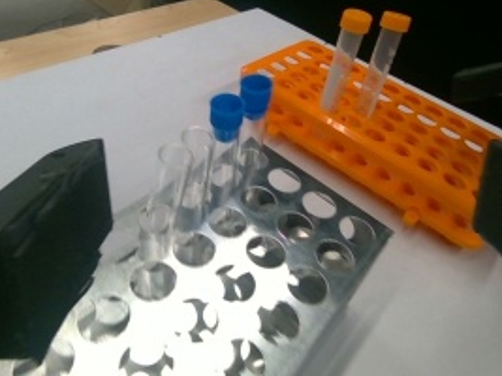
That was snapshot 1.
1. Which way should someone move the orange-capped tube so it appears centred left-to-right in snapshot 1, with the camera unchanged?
left
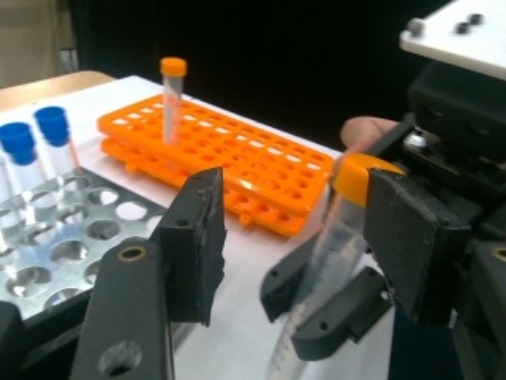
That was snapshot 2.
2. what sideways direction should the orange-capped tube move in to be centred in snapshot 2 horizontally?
right
